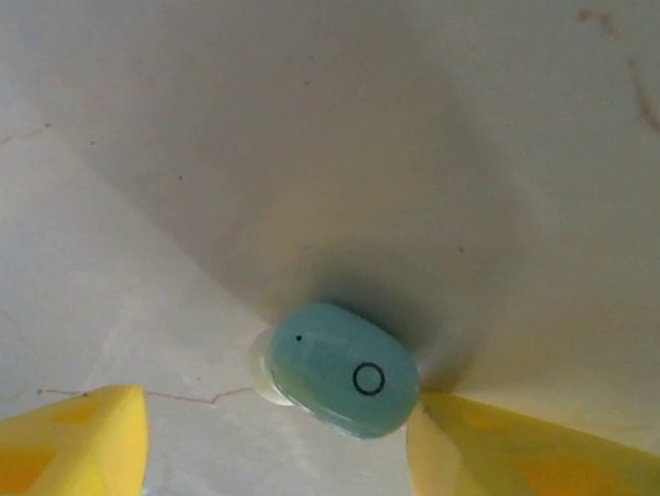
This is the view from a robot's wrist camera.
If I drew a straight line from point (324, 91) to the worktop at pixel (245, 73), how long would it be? 1.0cm
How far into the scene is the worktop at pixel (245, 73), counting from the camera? 6.5cm
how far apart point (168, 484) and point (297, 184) 13.3cm
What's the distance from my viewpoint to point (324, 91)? 6.2cm
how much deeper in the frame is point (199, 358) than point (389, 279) 3.6cm
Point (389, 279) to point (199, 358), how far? 5.2cm
